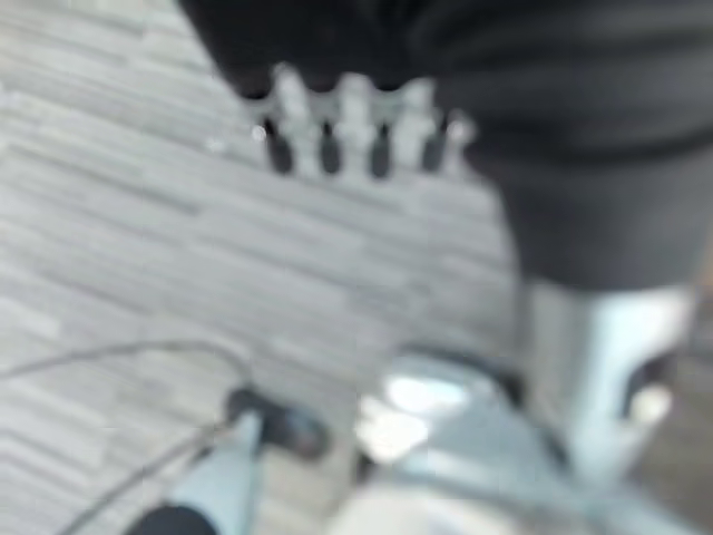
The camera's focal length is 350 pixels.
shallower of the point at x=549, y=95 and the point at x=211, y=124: point at x=549, y=95
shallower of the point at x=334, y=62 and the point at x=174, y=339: point at x=334, y=62
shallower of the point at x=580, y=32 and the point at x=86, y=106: point at x=580, y=32
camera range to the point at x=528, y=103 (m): 0.08
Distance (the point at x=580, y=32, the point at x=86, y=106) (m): 0.83
